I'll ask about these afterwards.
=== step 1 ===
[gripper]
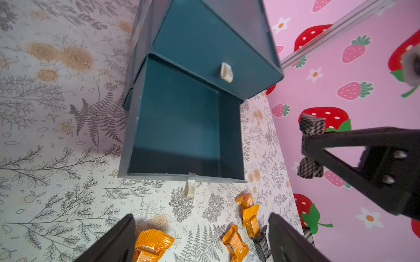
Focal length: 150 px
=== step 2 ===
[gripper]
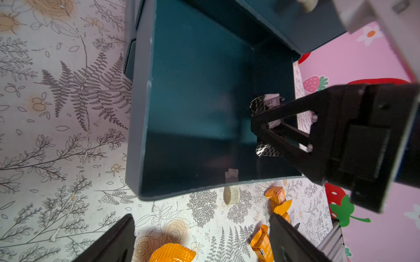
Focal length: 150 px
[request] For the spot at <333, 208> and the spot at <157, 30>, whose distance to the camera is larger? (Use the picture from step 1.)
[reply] spot at <333, 208>
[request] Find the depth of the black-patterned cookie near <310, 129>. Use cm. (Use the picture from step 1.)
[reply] 15.8
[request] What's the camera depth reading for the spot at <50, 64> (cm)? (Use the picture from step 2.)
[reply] 16.0
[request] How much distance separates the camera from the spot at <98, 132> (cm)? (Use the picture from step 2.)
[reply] 17.4
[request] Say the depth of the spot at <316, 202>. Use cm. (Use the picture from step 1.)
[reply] 61.2
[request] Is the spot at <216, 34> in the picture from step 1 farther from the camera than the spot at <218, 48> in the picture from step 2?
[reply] Nope
